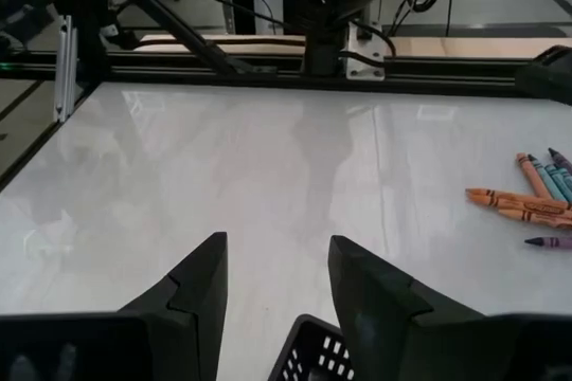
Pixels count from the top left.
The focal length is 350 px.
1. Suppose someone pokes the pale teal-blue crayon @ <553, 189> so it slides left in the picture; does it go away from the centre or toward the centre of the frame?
toward the centre
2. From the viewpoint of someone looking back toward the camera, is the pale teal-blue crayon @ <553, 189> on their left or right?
left
